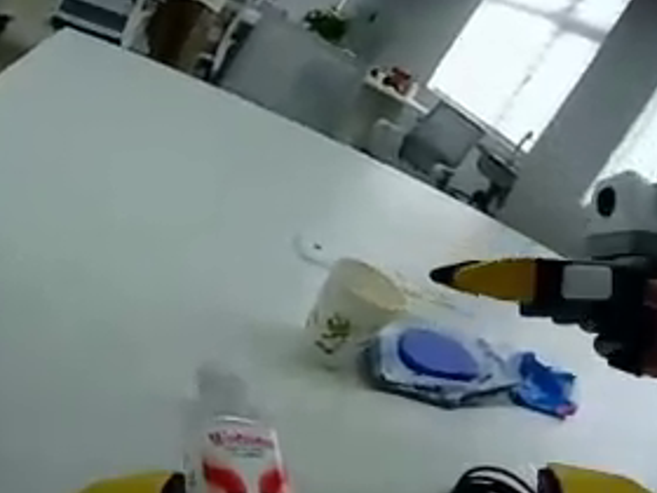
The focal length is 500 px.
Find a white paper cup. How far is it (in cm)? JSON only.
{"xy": [360, 299], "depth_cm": 39.8}
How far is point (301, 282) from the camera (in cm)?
53.4
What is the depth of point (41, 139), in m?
0.454
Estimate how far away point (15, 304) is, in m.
0.280
